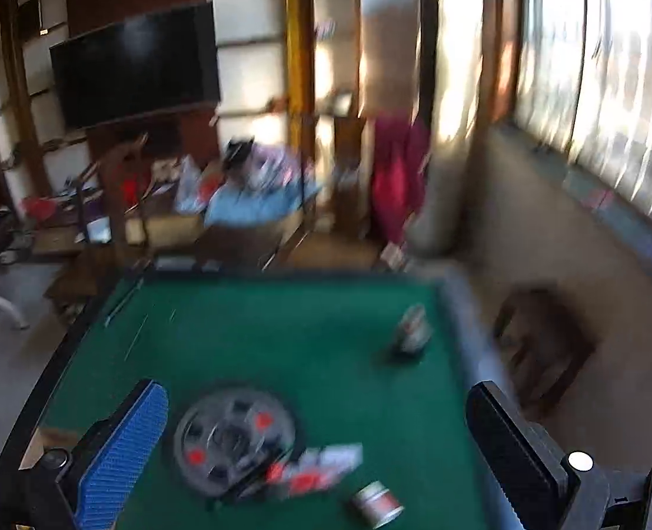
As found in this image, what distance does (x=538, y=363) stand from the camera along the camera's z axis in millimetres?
1085

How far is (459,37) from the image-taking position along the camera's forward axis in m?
1.490

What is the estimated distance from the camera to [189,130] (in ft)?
7.166

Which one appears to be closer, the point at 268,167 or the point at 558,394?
the point at 558,394

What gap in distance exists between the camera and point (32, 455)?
41.0cm

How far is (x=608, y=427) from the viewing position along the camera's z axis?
0.842 m

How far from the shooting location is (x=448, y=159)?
1.924m

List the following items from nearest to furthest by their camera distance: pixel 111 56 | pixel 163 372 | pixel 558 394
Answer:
pixel 163 372, pixel 558 394, pixel 111 56

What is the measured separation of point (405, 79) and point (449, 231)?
3.237 feet

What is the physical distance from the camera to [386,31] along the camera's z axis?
172.0 centimetres

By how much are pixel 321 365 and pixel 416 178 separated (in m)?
0.879

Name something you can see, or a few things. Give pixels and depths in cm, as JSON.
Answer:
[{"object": "round grey panel", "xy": [234, 440], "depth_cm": 51.5}, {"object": "red cloth", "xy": [399, 178], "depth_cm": 127.5}, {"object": "dark wooden stool", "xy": [540, 343], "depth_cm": 105.5}, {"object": "wall television", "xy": [137, 66], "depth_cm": 179.4}, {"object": "green felt table", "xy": [263, 331], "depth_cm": 71.6}]

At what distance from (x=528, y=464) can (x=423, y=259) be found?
235.0cm

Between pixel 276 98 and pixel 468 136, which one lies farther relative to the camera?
pixel 276 98

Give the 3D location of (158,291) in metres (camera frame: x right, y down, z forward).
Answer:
(-0.411, 0.062, 0.821)

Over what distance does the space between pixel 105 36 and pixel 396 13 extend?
178.2 cm

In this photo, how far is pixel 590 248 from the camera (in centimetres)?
104.8

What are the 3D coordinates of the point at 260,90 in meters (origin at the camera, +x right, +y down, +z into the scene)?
(-0.405, -1.106, 2.083)
